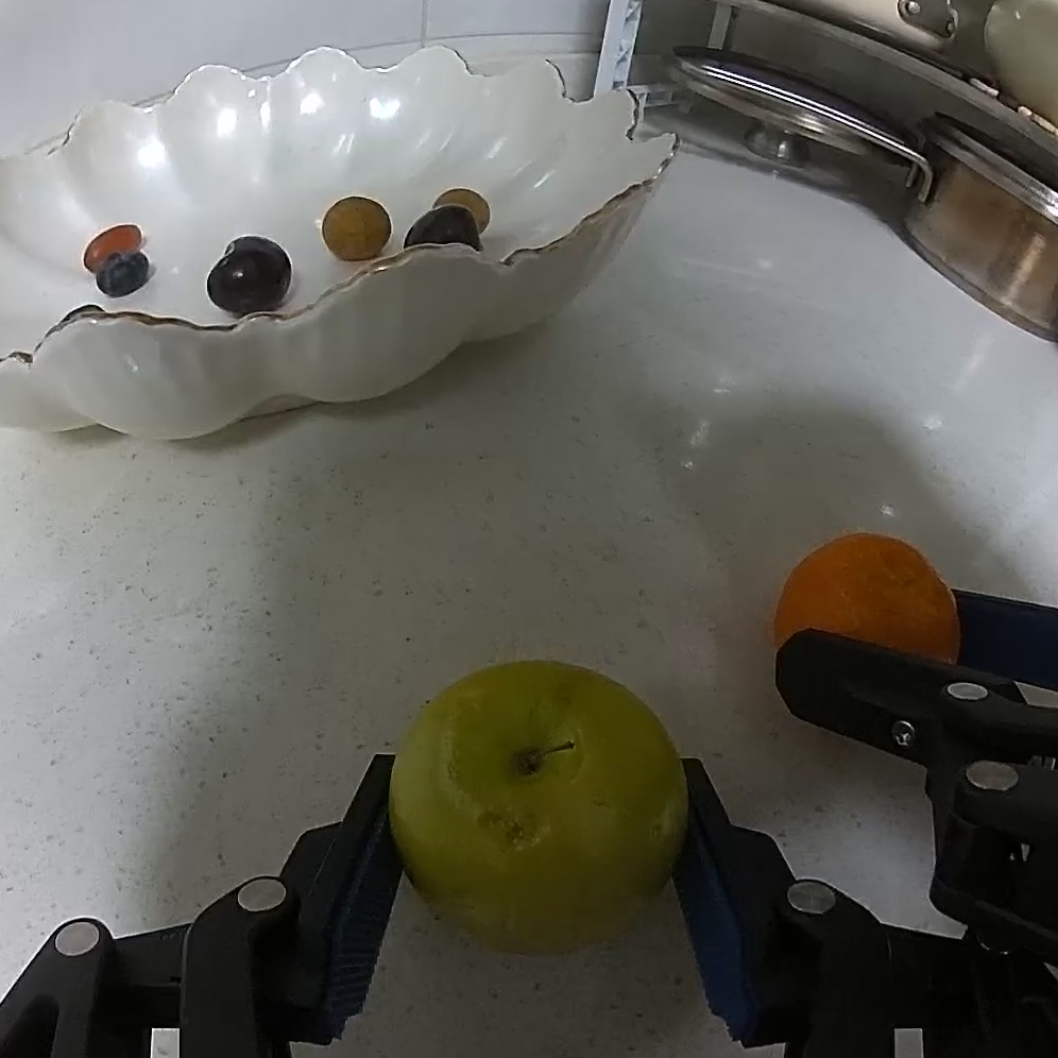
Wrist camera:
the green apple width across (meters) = 0.045
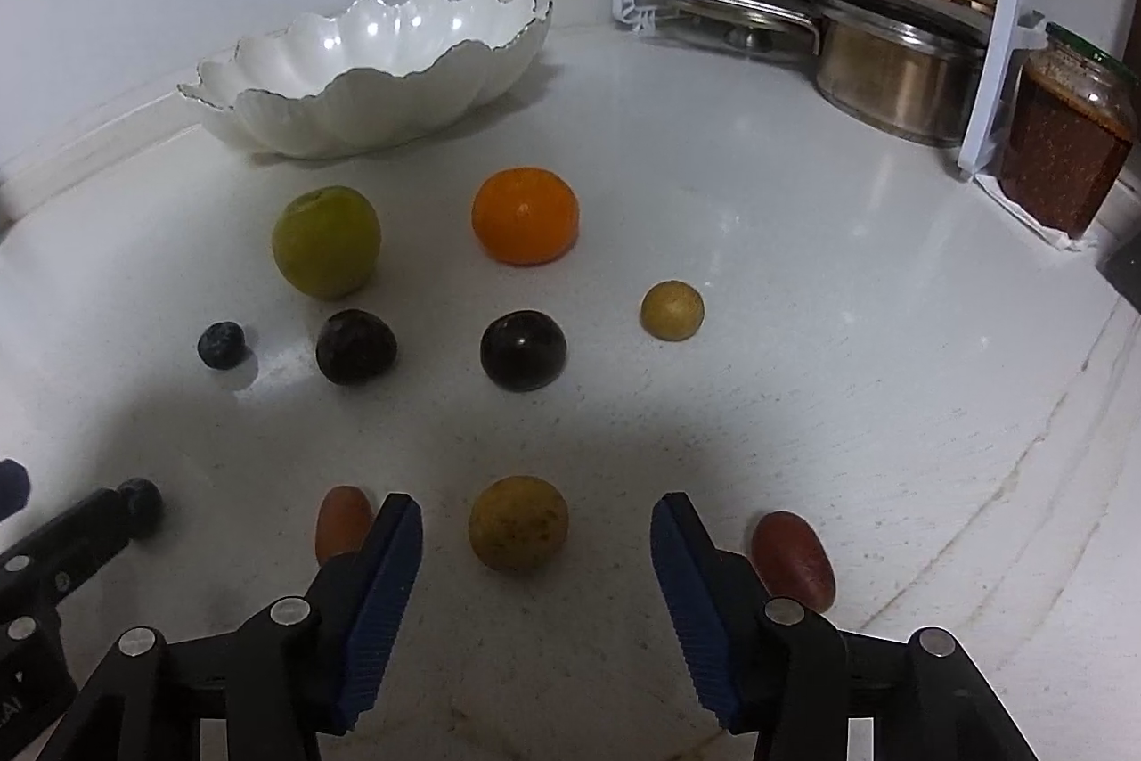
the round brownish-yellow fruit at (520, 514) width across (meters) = 0.026
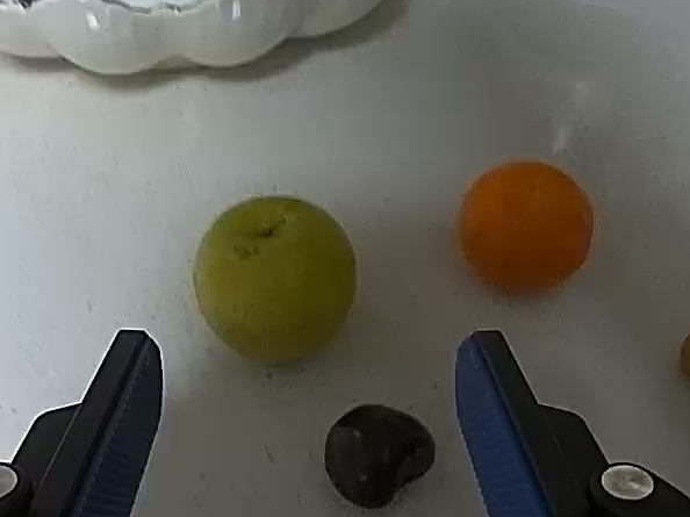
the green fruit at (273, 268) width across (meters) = 0.045
